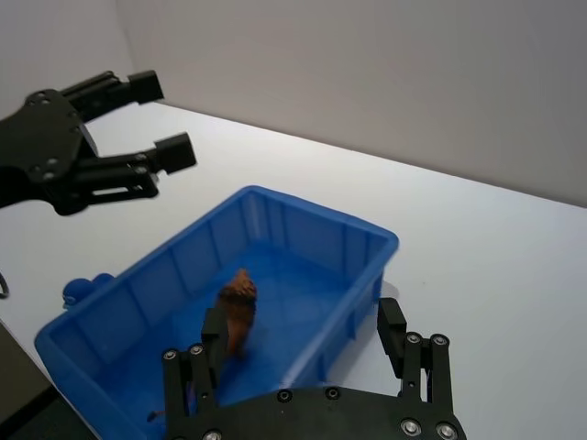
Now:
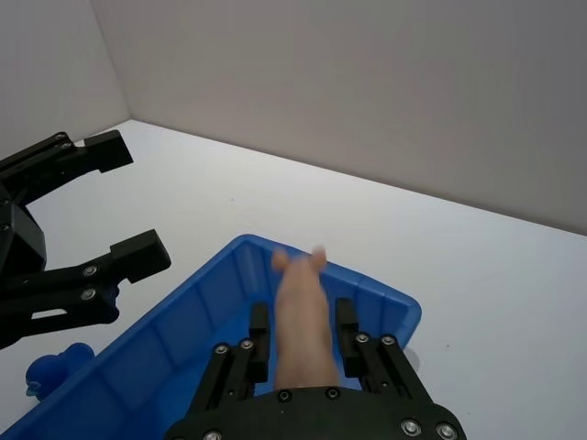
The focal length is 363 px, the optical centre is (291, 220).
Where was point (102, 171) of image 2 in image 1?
[139, 104]
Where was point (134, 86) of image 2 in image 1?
[144, 66]
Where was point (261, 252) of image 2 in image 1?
[264, 201]
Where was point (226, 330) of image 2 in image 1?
[230, 268]
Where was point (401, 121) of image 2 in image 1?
[391, 96]
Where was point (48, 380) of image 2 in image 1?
[81, 296]
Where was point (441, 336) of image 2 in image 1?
[418, 275]
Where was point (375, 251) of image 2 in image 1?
[365, 210]
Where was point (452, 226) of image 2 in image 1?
[435, 191]
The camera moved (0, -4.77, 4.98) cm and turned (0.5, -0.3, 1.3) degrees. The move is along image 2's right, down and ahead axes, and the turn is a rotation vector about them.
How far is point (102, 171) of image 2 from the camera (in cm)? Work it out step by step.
Same point in image 1: (139, 104)
Lens distortion: small
Corrected for the turn = (139, 104) rotated by (-0.5, 0.3, -1.3) degrees = (139, 111)
Parallax in y = 111 - 171 = -60 px
Pixels from centre = 111 - 220 = -109 px
Depth = (focal length × move down - pixels from centre × move ahead) / parallax = (363 × (-4.77) - (-109) × 4.98) / (-60) = (-1731.51 - (-542.82)) / (-60) = -1188.69 / (-60) = 19.8 cm
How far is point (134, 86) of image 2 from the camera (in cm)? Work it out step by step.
Same point in image 1: (144, 66)
Lens distortion: small
Corrected for the turn = (144, 66) rotated by (-0.5, 0.3, -1.3) degrees = (143, 73)
Parallax in y = 73 - 86 = -13 px
Pixels from centre = 73 - 220 = -147 px
Depth = (focal length × move down - pixels from centre × move ahead) / parallax = (363 × (-4.77) - (-147) × 4.98) / (-13) = (-1731.51 - (-732.06)) / (-13) = -999.45 / (-13) = 76.9 cm
